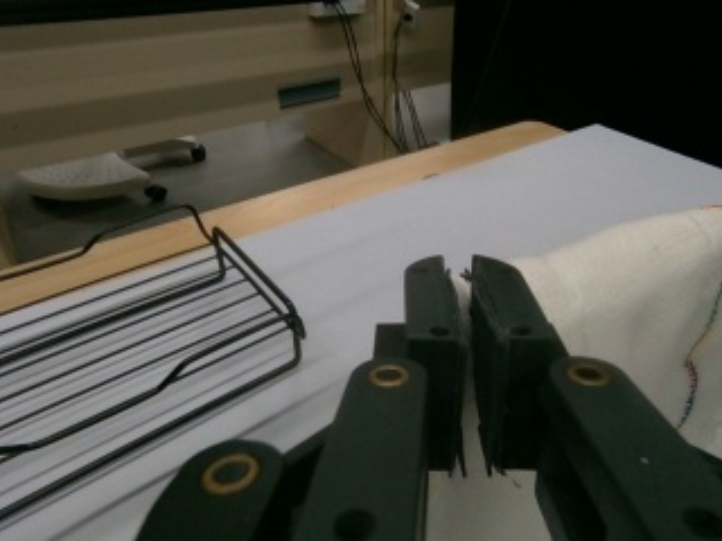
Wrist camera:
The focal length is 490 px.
**Question:** Judging from the image, how far is pixel (535,145) from pixel (55,118)? Report lengths in cm.
**Answer:** 115 cm

**Question:** Distance of pixel (109,451) from the lens? Report lengths in cm.
**Answer:** 25 cm

**Question:** Given pixel (359,255) and pixel (307,136), return the one closer to the camera.
**Answer:** pixel (359,255)

**Question:** Depth to pixel (55,118), please. Report lengths in cm.
**Answer:** 122 cm

